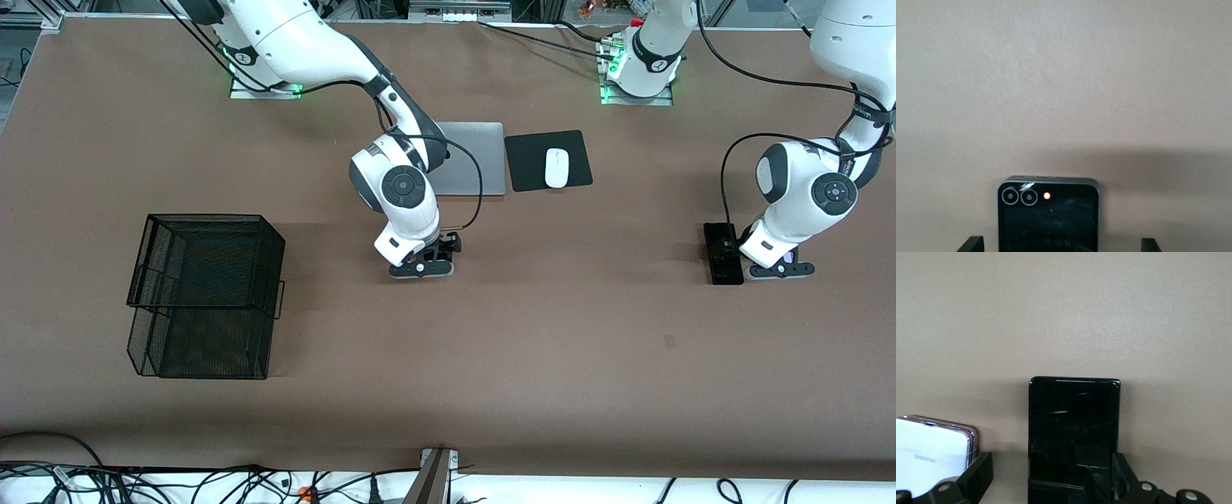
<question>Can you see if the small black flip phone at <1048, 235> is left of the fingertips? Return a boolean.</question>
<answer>true</answer>
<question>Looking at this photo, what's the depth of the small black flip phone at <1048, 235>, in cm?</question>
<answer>18.8 centimetres</answer>
